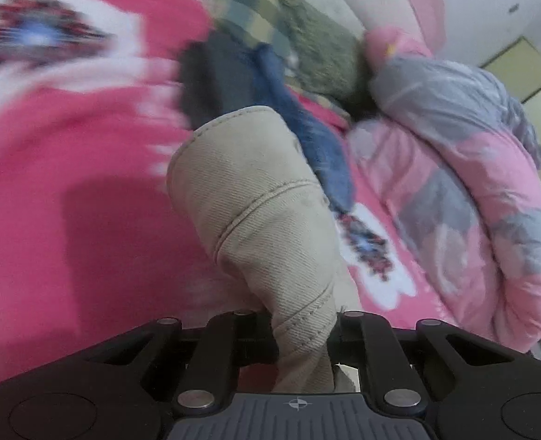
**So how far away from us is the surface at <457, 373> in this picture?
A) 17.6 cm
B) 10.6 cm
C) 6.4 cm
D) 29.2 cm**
C

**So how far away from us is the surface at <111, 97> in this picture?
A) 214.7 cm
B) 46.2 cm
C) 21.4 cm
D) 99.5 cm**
C

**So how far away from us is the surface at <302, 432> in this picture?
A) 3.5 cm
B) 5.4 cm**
B

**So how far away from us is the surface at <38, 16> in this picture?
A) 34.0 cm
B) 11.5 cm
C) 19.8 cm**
C

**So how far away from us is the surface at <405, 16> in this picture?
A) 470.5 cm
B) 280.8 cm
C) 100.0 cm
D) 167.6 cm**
C

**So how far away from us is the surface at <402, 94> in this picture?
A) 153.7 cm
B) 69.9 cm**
B

